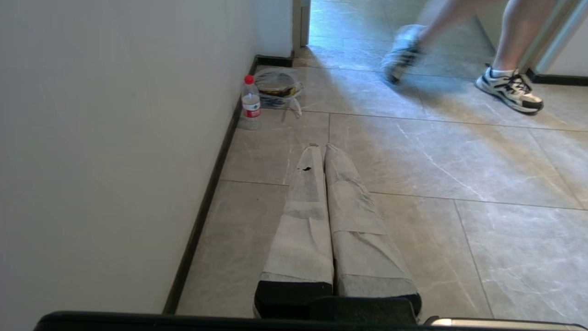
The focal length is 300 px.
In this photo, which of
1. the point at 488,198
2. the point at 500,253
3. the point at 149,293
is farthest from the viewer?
the point at 488,198

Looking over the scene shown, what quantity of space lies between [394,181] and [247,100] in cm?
58.9

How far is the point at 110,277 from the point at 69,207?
0.512 ft

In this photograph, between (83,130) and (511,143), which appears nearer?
(83,130)

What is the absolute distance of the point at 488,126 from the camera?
1222mm

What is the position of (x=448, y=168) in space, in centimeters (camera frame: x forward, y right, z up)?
(105.5, 54.7, -1.0)

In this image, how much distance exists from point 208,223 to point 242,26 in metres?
0.78

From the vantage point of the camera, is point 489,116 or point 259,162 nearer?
point 259,162

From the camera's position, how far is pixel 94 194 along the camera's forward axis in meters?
0.43

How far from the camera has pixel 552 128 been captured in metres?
1.23

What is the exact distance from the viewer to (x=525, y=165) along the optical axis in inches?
42.16

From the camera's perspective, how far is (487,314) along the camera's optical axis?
70.8cm

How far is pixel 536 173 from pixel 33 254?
4.439ft

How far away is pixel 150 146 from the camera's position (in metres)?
0.57

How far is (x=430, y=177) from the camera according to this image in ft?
3.35

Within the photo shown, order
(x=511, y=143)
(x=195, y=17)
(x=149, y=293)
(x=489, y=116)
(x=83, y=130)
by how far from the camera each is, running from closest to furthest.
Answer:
(x=83, y=130), (x=149, y=293), (x=195, y=17), (x=511, y=143), (x=489, y=116)

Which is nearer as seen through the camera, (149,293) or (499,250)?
(149,293)

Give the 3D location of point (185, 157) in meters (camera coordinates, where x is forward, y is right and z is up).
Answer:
(0.738, -0.267, 0.019)

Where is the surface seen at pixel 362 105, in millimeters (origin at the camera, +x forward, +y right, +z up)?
(1304, 298, 260)

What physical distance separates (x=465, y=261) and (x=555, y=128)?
84.4 centimetres

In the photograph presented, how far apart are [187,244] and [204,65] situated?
1.599 feet

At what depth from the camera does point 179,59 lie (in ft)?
2.20

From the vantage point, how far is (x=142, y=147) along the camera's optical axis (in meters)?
0.54
